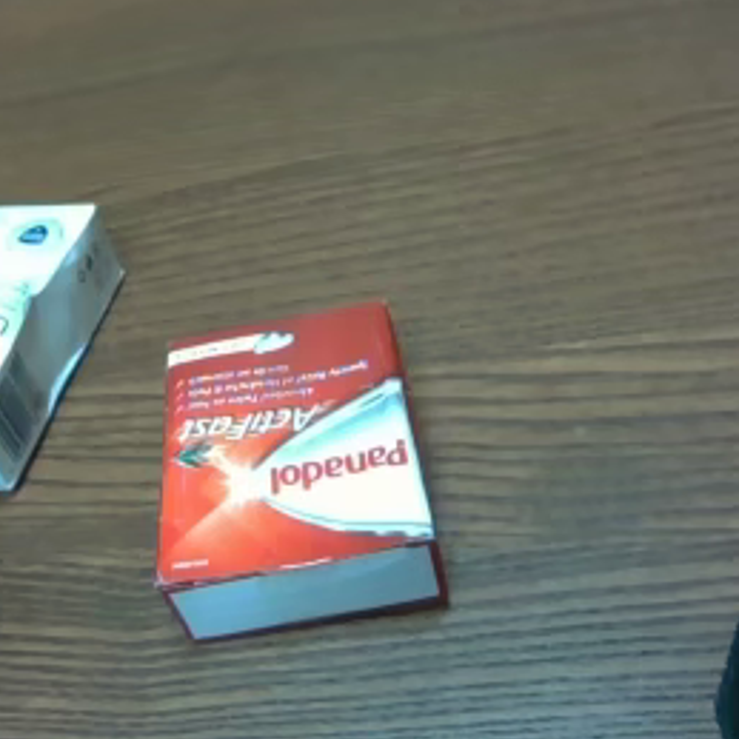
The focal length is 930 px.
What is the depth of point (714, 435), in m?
0.263
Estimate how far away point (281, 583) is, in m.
0.230
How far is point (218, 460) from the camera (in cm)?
25.3
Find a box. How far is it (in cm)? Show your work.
Location: (298, 529)
Endpoints: (165, 497), (415, 451)
Span in the image = sqrt((415 - 165)^2 + (497 - 451)^2) = 254 px
True span ≈ 6.7 cm
Depth = focal length * true span / span in the image = 930 * 6.7 / 254 = 24.5 cm
